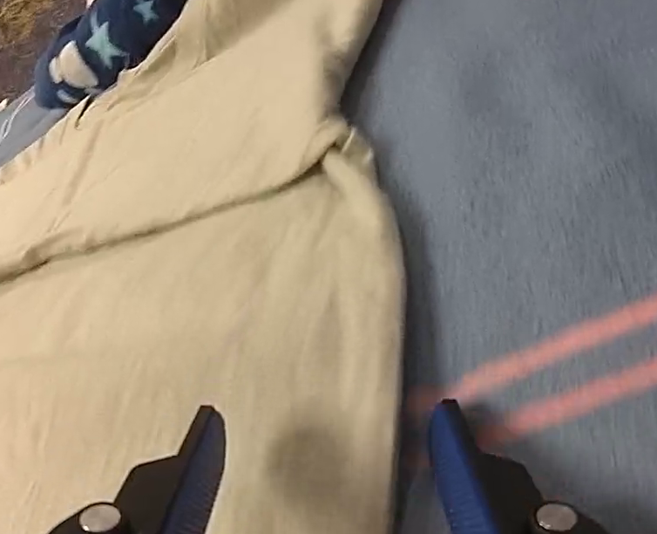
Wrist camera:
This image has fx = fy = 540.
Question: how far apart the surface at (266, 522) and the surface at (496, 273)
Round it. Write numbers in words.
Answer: eight centimetres

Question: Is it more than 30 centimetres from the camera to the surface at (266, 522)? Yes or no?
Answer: no

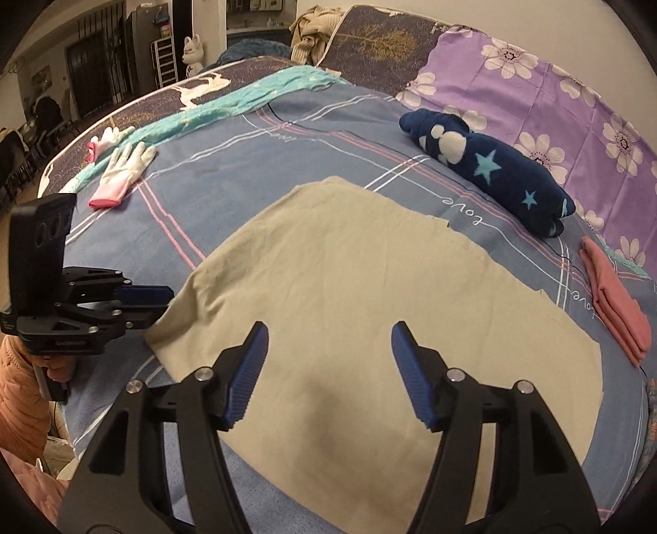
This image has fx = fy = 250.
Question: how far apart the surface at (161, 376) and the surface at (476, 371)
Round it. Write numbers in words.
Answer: twenty-six centimetres

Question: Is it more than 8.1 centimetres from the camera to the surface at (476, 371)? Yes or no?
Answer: yes

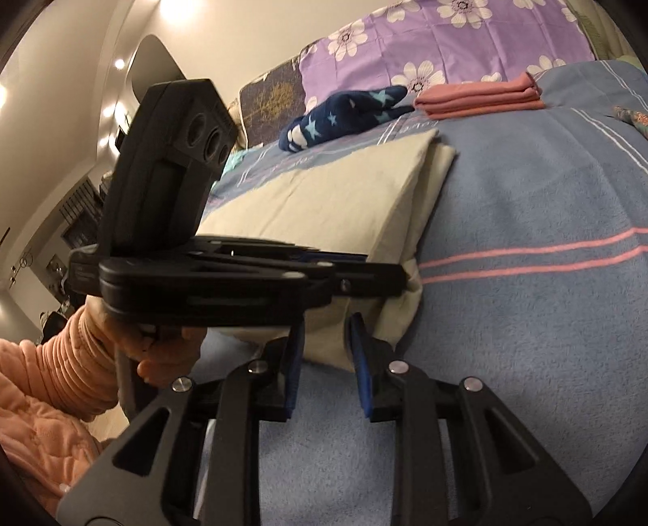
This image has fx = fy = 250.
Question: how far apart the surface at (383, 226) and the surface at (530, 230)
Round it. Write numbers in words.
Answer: ten centimetres

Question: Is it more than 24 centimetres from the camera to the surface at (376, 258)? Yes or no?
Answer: no

